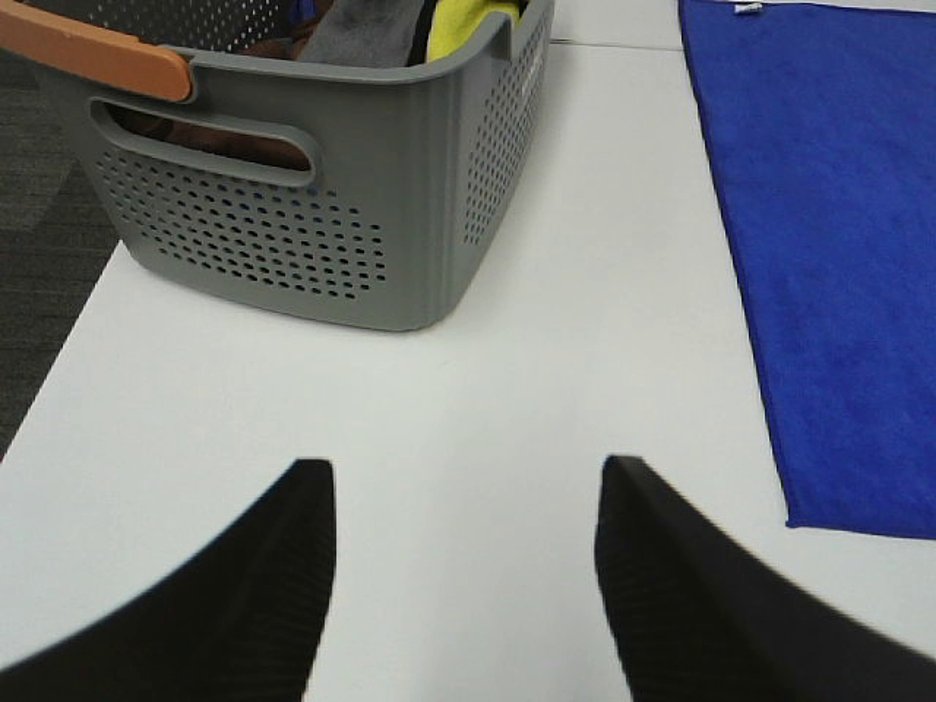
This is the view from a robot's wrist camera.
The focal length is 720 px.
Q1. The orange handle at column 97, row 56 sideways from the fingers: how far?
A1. 16.3 centimetres to the left, more or less.

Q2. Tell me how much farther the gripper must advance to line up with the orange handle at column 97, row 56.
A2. About 25.1 centimetres along the axis.

